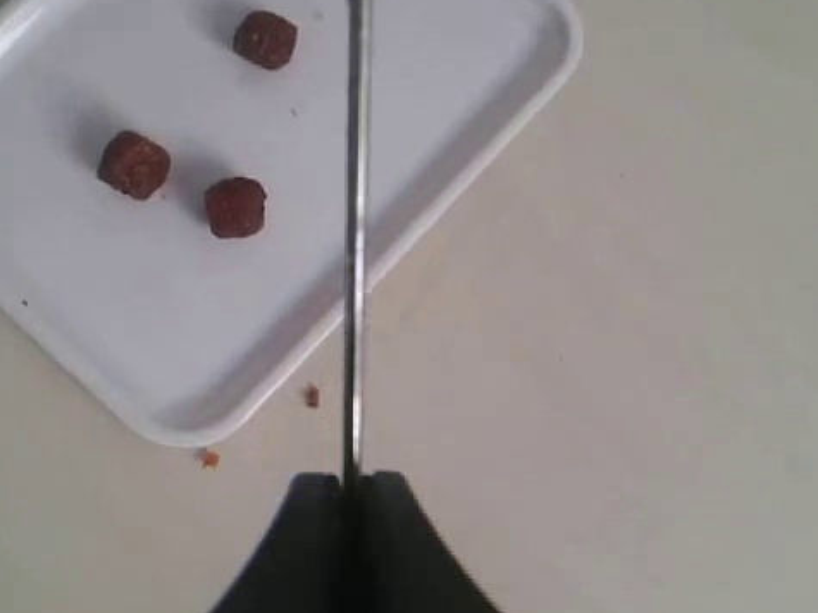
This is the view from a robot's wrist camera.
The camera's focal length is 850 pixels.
Question: How far should the jaws open to grab the dates? Answer in a sentence.
Answer: I'd put it at 0.023 m.

Question: So how far away from us is the dates in this picture? Tell me briefly.
Answer: Close to 0.335 m.

Question: So how far away from us is the tray in this picture? Tell me briefly.
Answer: Around 0.363 m.

